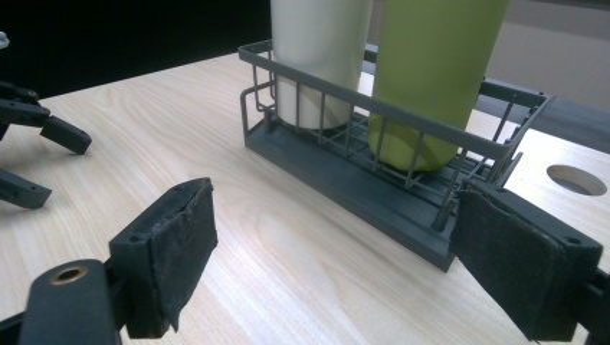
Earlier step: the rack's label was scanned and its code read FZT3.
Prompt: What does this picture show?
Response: A robot gripper's view of a dark grey wire rack holding a white cup and a green cup on a light wooden table.

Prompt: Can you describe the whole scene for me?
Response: A dark wire rack with a white and a green cup-like container stands on a pale wood-grain table. Two black gripper fingers reach in from the bottom of the view, and more dark mechanical parts are visible at the left. The background is black on the left and greyish on the right.

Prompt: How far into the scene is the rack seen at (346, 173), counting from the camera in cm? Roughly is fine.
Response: 28 cm

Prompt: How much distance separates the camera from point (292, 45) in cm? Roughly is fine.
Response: 24 cm

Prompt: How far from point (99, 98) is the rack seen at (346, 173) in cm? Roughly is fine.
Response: 36 cm

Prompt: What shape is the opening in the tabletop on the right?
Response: Round

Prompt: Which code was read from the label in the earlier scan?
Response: FZT3

